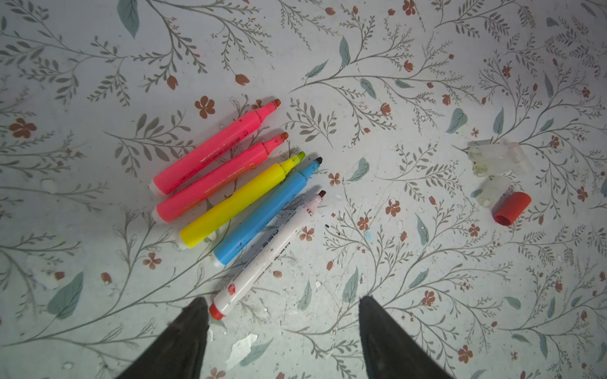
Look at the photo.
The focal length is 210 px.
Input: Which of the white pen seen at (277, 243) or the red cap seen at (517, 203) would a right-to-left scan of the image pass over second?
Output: The white pen.
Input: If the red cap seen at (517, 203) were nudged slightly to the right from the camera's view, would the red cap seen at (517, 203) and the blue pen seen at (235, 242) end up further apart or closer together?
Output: Further apart.
